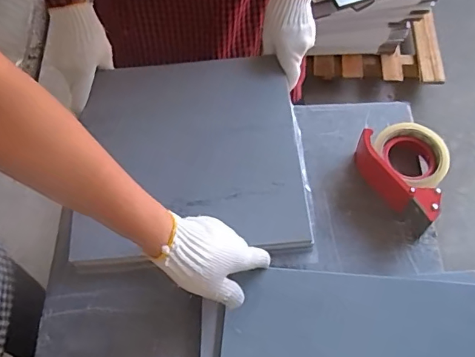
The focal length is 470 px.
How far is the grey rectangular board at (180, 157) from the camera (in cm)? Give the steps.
Edges: (72, 214), (309, 214)
True span ~ 33.5 cm
Span in the image = 309 - 72 = 237 px
Distance = focal length * true span / span in the image = 470 * 33.5 / 237 = 66.4 cm
